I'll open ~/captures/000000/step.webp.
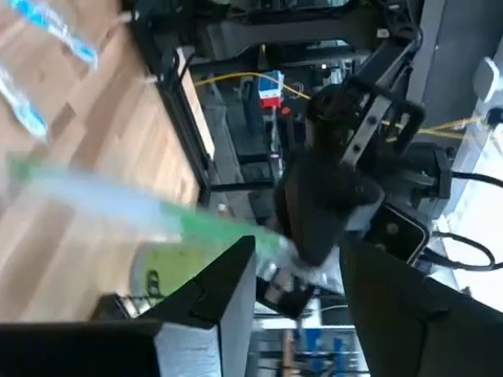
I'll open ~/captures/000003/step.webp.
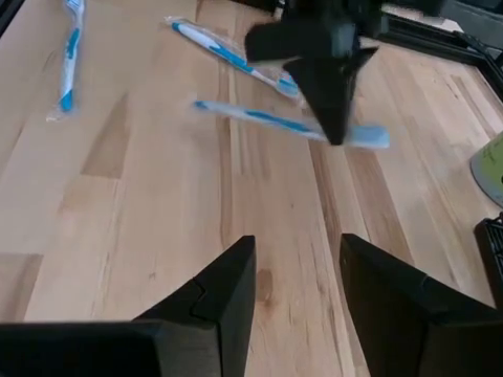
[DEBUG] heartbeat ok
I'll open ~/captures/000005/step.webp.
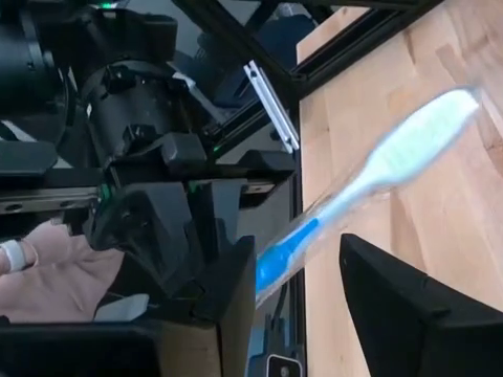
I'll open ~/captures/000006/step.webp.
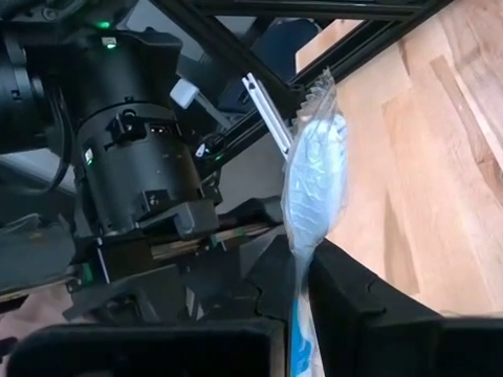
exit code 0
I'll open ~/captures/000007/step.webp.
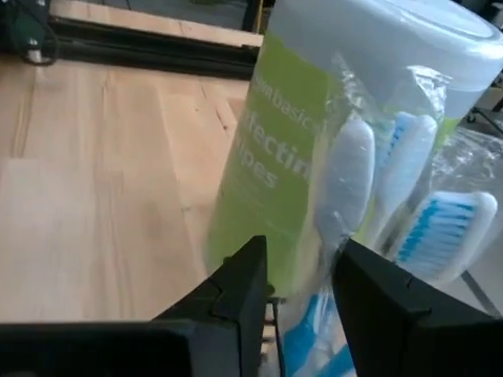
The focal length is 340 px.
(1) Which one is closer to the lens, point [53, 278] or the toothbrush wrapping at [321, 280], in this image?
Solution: The toothbrush wrapping at [321, 280].
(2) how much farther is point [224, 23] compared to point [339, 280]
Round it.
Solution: 2.87 m.
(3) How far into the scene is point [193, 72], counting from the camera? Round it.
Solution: 0.47 m.
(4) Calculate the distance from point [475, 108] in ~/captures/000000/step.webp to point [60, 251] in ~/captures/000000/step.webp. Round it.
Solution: 4.36 m.
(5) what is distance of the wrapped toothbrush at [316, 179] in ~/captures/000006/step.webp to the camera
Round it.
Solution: 0.09 m.
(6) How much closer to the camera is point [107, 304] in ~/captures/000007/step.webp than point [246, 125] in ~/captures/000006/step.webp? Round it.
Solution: 0.44 m.
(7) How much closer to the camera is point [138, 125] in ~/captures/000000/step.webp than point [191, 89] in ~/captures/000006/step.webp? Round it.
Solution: 0.87 m.
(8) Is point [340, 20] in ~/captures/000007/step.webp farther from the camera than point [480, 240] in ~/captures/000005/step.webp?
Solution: No.
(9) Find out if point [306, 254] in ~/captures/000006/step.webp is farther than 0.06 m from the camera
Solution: Yes.
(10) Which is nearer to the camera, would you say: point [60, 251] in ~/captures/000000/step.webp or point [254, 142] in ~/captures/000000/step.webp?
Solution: Point [60, 251] in ~/captures/000000/step.webp.
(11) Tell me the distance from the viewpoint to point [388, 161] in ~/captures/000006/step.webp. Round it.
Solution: 0.38 m.
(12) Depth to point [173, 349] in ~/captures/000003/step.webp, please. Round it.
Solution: 0.04 m.
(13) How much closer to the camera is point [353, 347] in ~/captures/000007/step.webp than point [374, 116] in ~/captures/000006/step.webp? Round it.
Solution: 0.35 m.
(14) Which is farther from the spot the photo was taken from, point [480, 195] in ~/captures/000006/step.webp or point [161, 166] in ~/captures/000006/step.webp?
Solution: Point [480, 195] in ~/captures/000006/step.webp.
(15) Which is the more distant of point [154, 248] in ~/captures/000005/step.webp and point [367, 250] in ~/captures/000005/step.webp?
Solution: Point [154, 248] in ~/captures/000005/step.webp.
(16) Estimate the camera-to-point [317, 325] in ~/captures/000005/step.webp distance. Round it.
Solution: 0.34 m.
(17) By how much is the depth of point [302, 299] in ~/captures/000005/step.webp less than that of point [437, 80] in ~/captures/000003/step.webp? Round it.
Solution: 0.19 m.
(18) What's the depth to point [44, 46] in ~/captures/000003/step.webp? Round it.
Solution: 0.35 m.
